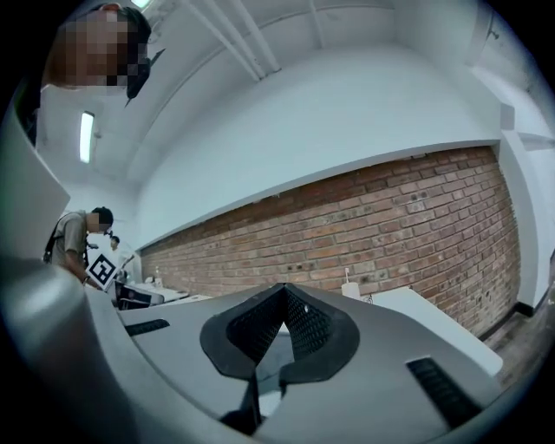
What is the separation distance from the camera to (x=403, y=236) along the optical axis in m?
0.538

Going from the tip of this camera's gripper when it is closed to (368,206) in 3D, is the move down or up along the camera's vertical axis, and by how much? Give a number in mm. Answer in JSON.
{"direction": "up", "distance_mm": 132}

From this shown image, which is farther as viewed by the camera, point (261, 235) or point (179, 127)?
point (179, 127)

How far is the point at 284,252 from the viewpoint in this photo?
2.553ft

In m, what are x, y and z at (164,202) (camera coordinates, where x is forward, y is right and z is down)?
(1.314, -1.526, -0.242)

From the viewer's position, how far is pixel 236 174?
32.79 inches

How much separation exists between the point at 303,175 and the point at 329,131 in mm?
306

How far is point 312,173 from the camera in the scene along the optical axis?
634 mm

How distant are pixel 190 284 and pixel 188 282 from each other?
0.137ft

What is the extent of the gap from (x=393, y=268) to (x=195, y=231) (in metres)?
1.576

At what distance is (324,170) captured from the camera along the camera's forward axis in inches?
24.22

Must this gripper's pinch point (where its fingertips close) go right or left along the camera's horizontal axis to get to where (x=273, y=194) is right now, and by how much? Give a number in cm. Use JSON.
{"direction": "left", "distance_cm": 6.5}

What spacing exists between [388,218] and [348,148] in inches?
16.42

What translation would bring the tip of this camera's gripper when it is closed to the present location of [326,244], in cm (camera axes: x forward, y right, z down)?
(58.6, 23.7, 7.6)

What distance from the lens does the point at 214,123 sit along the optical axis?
1.084 metres

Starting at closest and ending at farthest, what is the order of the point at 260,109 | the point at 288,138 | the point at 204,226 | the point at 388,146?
the point at 388,146, the point at 288,138, the point at 260,109, the point at 204,226

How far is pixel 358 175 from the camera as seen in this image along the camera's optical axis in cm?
66.9

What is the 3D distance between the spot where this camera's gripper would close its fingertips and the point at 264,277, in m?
0.777

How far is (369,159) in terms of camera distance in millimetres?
543

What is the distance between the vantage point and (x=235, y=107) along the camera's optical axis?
0.992 m

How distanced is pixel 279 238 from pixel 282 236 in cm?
2.0

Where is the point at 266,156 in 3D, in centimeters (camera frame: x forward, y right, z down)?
(75.3, -10.9, -40.0)

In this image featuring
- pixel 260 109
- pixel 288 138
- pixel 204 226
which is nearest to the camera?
pixel 288 138

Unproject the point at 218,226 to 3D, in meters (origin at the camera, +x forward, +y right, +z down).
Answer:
(1.029, -0.556, 0.045)

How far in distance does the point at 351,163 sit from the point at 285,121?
0.518 meters

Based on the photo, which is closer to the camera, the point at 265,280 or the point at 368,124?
the point at 368,124

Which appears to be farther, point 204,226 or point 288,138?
point 204,226
